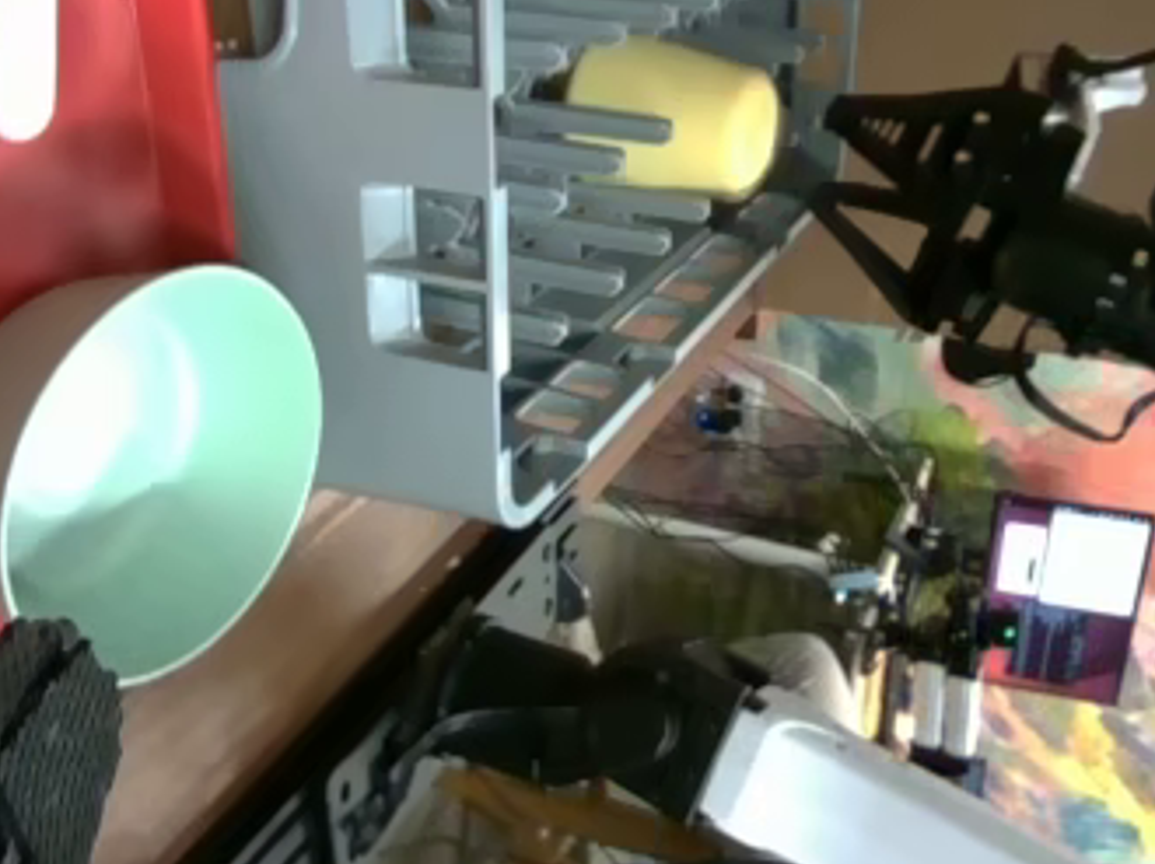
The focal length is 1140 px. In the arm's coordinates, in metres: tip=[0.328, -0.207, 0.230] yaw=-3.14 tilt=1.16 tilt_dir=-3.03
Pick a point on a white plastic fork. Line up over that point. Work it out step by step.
White plastic fork: at (5, 43)
Going straight down, the gripper lands: left of the picture
Error right in the picture ≈ 0.126 m
Error up in the picture ≈ 0.020 m
Picture right, in the arm's axes = (cos(yaw), sin(yaw)) = (cos(-3.14), sin(-3.14)) = (-1.000, -0.002)
Picture up, in the arm's axes = (-sin(yaw), cos(yaw)) = (0.002, -1.000)
Move = error right * picture right + error up * picture up = 0.126 * (-1.000, -0.002) + 0.020 * (0.002, -1.000) = (-0.126, -0.020) m
Target = tip + move = (0.328, -0.207) + (-0.126, -0.020) = (0.202, -0.227) m
Distance to move = sqrt((-0.126)^2 + (-0.020)^2) = 0.128 m
Lined up already (within 0.02 m)? 0.128 >= 0.02, so no
